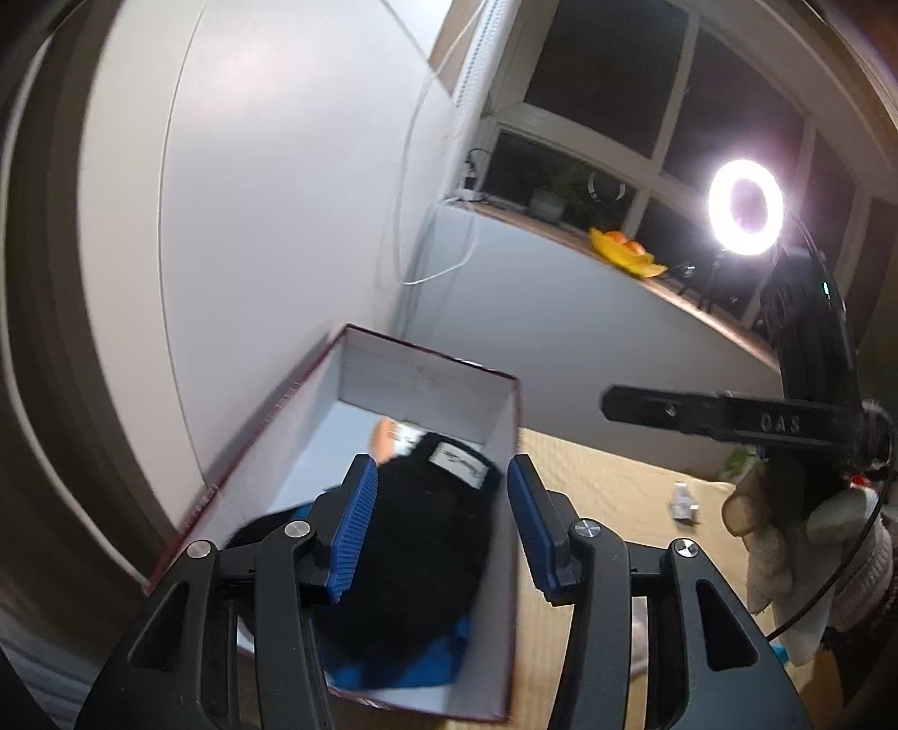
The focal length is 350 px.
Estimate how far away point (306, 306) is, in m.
0.267
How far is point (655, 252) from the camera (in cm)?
124.9
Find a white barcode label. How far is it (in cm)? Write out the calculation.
Location: (447, 457)
Endpoints: (435, 449), (484, 478)
Apparent size = sqrt((484 - 435)^2 + (478 - 449)^2) = 57 px
Real size: about 4.5 cm
Distance from the camera = focal length * real size / apparent size = 350 * 4.5 / 57 = 27.6 cm
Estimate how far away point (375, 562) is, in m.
0.177
